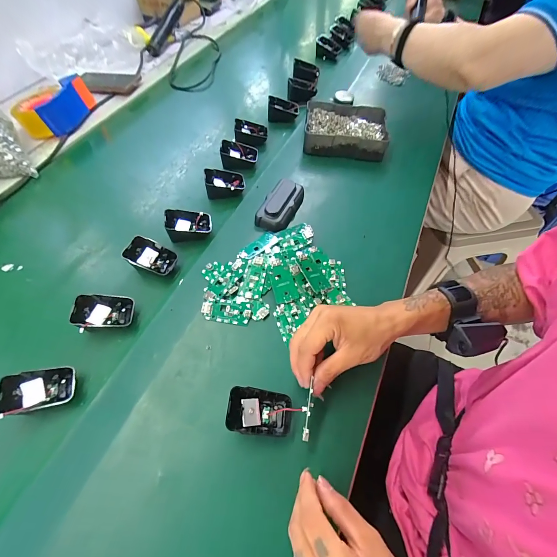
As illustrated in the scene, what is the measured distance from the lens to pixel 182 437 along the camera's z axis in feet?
1.069

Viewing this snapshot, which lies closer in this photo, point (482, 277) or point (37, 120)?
point (482, 277)

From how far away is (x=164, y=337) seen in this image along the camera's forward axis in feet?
1.266

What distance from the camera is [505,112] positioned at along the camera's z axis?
0.647 m

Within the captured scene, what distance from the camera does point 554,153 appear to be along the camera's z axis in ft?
2.097

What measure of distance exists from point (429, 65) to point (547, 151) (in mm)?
337

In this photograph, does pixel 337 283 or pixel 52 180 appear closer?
pixel 337 283

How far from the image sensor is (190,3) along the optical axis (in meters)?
0.944

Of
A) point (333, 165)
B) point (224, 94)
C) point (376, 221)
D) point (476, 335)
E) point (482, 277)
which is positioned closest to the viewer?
point (476, 335)

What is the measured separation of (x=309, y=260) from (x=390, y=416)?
0.294 meters

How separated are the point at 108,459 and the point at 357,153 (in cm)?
60.8

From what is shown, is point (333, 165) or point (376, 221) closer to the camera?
point (333, 165)

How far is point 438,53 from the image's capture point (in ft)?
1.782

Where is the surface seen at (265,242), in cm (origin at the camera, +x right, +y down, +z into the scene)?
(-1.9, -5.5, 45.8)

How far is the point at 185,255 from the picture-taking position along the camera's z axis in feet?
1.529

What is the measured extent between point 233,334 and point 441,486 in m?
0.320

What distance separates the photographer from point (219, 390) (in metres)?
0.351

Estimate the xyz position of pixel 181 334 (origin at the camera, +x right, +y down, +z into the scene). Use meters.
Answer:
(-0.125, 0.072, 0.386)

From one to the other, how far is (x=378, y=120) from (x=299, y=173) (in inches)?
8.65

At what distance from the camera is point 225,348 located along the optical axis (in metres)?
0.379

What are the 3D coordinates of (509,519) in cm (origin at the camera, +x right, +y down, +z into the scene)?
(18.3, 19.1, 23.6)

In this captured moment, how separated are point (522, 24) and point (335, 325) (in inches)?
26.01

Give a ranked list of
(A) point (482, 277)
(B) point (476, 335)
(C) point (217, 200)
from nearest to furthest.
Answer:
(B) point (476, 335), (A) point (482, 277), (C) point (217, 200)
